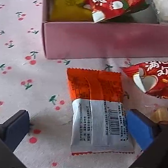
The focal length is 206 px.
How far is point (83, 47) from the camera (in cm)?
19.2
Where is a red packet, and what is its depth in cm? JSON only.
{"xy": [162, 81], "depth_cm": 15.9}
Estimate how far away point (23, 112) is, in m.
0.14
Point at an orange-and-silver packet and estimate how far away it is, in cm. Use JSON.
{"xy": [98, 112], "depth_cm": 15.0}
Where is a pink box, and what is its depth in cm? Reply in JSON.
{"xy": [134, 44], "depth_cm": 19.5}
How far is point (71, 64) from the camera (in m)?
0.20
